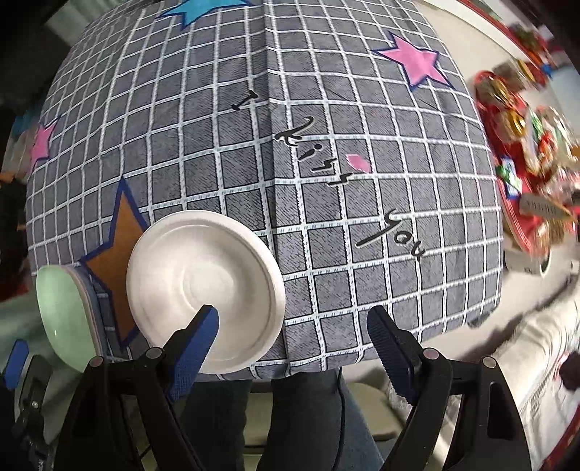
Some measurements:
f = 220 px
Give me the depth of the white plate @ column 202, row 286. Report lengths in m.
0.207 metres
i need the depth for point column 429, row 170
Report lengths in m.
0.221 metres
Range to point column 155, row 365? Report lengths in m.
0.063 metres
For this photo, is point column 336, row 130 or point column 471, row 343 closer to the camera?
point column 336, row 130
Point column 411, row 143 is how far from the camera? Report lengths in m.
0.218 metres
